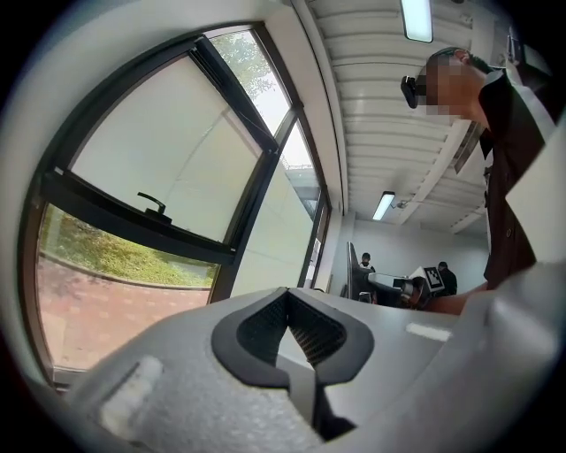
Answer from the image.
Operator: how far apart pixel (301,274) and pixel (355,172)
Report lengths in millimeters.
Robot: 2117 millimeters
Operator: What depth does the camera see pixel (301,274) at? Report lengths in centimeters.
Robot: 191.9 centimeters
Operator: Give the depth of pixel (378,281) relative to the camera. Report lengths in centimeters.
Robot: 25.1 centimeters
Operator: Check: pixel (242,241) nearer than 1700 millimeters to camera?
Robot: yes
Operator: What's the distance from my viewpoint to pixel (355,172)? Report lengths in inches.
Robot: 91.3 inches
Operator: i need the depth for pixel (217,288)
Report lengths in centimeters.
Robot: 72.7 centimeters
